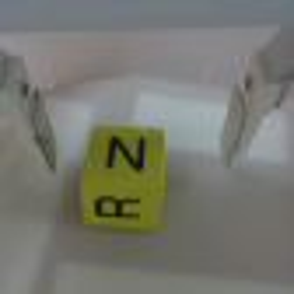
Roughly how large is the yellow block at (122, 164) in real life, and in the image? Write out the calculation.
Actual size ~ 4.4 cm
Endpoints: (122, 127), (122, 225)
Apparent size = 225 - 127 = 98 px
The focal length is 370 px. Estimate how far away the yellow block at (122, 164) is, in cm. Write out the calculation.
Distance = focal length * actual size / apparent size = 370 * 4.4 / 98 = 16.6 cm
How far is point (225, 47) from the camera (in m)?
0.244
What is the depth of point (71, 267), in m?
0.158
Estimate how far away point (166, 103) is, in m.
0.240
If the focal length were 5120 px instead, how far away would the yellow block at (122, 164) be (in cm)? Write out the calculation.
Distance = focal length * actual size / apparent size = 5120 * 4.4 / 98 = 229.9 cm
